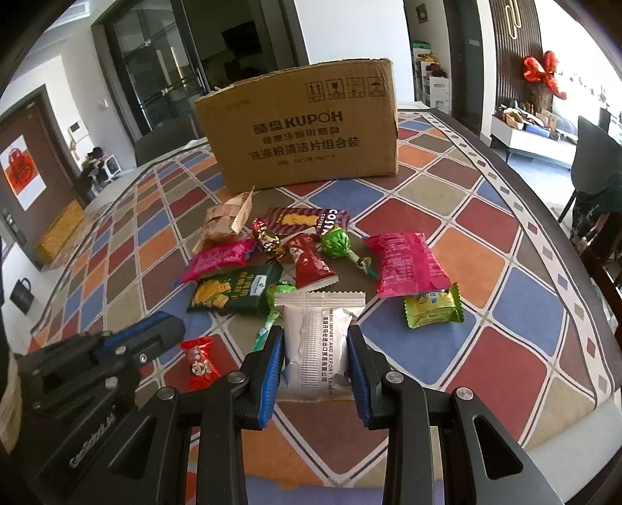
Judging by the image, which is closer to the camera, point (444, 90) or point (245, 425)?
point (245, 425)

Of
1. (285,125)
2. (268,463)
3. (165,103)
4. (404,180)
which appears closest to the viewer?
(268,463)

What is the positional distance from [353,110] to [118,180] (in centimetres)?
113.3

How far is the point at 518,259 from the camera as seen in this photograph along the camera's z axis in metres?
0.166

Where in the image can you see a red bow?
[540, 72]

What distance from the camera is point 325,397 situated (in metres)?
0.097

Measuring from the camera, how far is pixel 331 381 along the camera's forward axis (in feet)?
0.320

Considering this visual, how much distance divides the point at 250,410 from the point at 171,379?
14.1 cm

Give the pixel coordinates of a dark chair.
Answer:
(594,163)

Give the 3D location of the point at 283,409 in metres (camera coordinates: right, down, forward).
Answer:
(-0.019, 0.088, 0.130)

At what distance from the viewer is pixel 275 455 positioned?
0.108 meters

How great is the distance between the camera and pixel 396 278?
0.155 metres

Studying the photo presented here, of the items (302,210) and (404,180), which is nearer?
(302,210)

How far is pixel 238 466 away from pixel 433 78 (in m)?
3.797

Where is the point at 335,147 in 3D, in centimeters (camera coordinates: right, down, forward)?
(2.4, -14.1, 25.5)

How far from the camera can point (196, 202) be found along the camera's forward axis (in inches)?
13.52

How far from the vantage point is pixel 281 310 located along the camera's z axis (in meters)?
0.124

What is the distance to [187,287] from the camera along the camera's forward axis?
22.4cm

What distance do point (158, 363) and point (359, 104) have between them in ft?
1.059

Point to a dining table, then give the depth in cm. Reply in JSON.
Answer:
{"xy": [486, 248], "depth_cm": 18.3}
